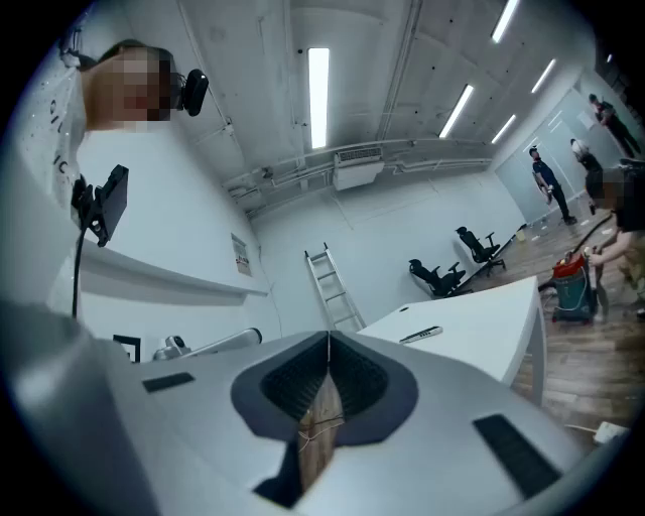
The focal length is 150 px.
(1) Find a utility knife. Give the pixel, then the depth in feet. It may not be in the frame, in which case answer "none".
Solution: <420, 334>, 1.5 ft
(2) The spot at <374, 311> is how far from the camera? [feet] Number only.
Solution: 8.4
(3) Of the spot at <320, 116> and the spot at <388, 303>, which sits deeper in the scene?
Solution: spot at <388, 303>
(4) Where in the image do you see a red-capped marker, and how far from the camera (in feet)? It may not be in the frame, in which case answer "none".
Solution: none
